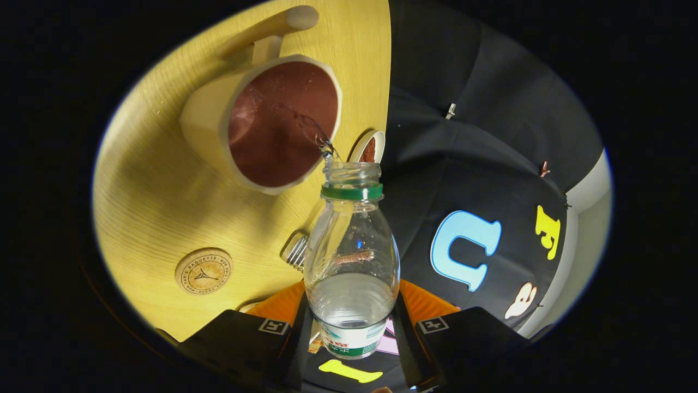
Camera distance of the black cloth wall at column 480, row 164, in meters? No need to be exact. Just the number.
0.72
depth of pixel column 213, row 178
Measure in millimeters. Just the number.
113
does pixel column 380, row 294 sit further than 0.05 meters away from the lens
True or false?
True.
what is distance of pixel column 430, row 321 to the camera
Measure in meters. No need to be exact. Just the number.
0.06
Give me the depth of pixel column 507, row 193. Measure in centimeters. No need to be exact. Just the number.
62
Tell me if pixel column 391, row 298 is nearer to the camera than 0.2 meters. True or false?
True.
